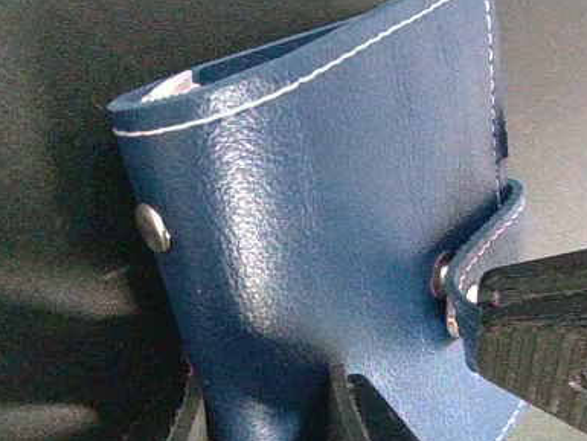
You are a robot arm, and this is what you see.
depth of point x=266, y=74
[cm] Roughly is fine. Answer in a sentence.
Answer:
The depth of point x=266, y=74 is 7 cm.
Point x=160, y=57 vs point x=452, y=405: is the first one farther from the camera? Write 1 for yes and 0 for no.
Answer:
0
Which is at a greater distance from the camera, point x=168, y=330 or point x=523, y=235? Answer in a sentence.
Answer:
Depth comparison of point x=168, y=330 and point x=523, y=235: the farther is point x=523, y=235.
Length of the straight line joining point x=159, y=235 and point x=266, y=74? [cm] Roughly is fine. Answer in a sentence.
Answer:
Measured in 3D, the distance from point x=159, y=235 to point x=266, y=74 is 2 cm.
Is point x=159, y=235 at less than 4 cm from the camera? Write 1 for yes and 0 for no.
Answer:
0
Give me the depth of point x=113, y=31. [cm] Roughly is fine. Answer in a sentence.
Answer:
From the lens, point x=113, y=31 is about 8 cm away.
